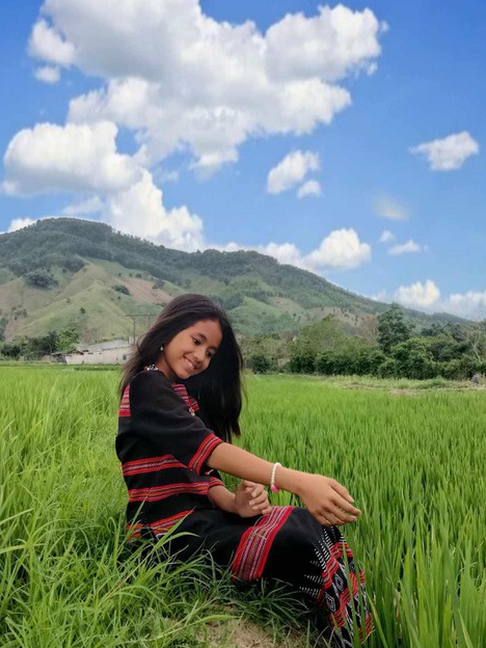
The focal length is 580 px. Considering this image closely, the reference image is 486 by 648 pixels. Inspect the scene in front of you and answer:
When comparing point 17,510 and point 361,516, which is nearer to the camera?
point 17,510

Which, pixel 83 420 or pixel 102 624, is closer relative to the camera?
pixel 102 624

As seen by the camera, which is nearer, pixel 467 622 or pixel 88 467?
pixel 467 622

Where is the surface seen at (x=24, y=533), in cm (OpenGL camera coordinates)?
(-68, -65, -177)

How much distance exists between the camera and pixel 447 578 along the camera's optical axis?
1254 millimetres

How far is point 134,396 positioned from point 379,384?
18.2m

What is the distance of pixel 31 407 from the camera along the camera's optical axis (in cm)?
351

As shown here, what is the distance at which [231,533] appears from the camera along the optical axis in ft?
5.54

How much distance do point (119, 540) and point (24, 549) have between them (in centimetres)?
37

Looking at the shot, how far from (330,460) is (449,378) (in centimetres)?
2264

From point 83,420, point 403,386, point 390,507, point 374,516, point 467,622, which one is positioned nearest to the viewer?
point 467,622

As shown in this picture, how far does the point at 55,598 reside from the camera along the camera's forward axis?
150cm

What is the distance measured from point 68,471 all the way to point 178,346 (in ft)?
4.04

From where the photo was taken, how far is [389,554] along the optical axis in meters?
1.78

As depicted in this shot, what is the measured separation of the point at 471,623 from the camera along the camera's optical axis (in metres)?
1.23

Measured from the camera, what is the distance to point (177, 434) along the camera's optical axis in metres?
1.64

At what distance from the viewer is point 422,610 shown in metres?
1.18

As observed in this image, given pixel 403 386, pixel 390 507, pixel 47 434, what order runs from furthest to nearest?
pixel 403 386, pixel 47 434, pixel 390 507

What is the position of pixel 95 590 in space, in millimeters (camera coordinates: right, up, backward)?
(-381, -686, -1463)

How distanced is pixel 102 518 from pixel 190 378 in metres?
0.62

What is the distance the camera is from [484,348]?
28.6 meters

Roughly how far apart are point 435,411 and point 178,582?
5910 mm

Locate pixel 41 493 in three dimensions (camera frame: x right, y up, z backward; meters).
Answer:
(-0.68, -0.57, -1.92)
